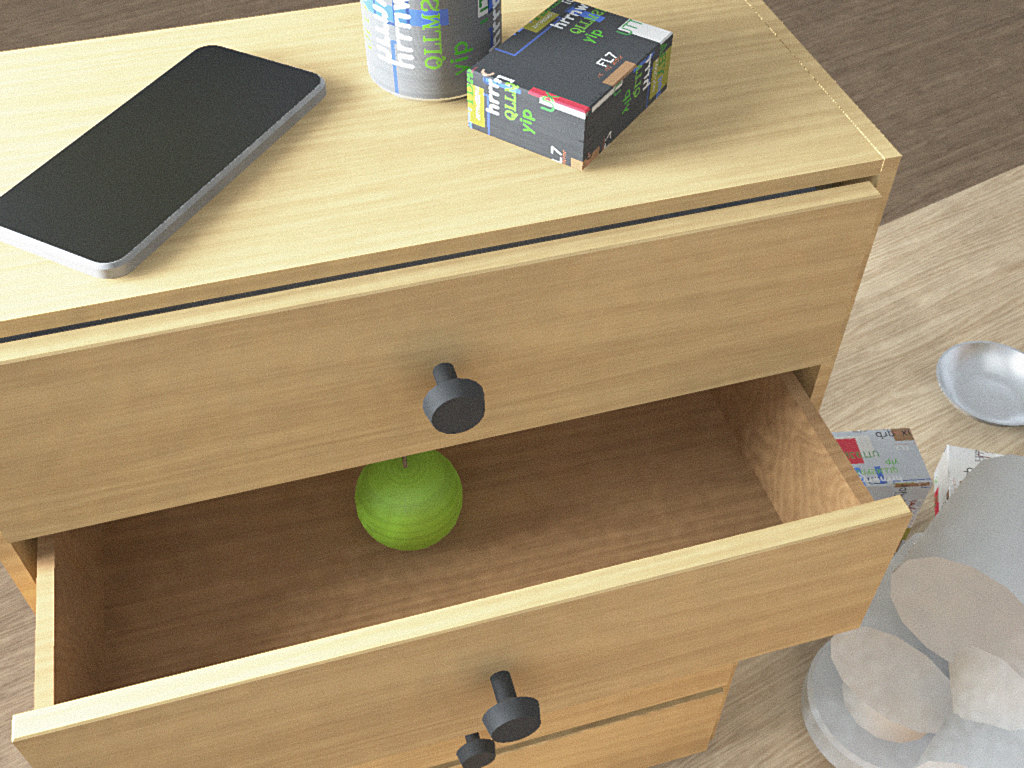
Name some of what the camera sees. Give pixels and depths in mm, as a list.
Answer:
- bowl [984,382]: 1211 mm
- box [569,81]: 464 mm

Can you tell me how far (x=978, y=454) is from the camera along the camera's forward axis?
3.554ft

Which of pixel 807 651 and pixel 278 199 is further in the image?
pixel 807 651

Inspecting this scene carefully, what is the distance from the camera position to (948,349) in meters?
1.211

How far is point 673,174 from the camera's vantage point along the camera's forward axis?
469 mm

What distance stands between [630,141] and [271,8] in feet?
10.900

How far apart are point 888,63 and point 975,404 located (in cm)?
239.2

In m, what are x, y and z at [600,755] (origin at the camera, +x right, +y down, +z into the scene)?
(0.071, 0.299, 0.856)

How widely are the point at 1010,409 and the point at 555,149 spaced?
2.959 ft

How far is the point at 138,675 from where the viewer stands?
0.567m

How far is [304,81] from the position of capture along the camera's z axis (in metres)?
0.505

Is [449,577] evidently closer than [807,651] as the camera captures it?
Yes

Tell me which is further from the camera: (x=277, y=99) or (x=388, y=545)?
(x=388, y=545)

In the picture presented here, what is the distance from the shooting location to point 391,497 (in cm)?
58.2

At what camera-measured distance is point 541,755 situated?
823 mm

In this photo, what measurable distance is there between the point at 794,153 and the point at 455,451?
290mm

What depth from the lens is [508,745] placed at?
0.792m

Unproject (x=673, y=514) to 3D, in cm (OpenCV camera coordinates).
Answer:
(9.7, 7.8, 63.7)
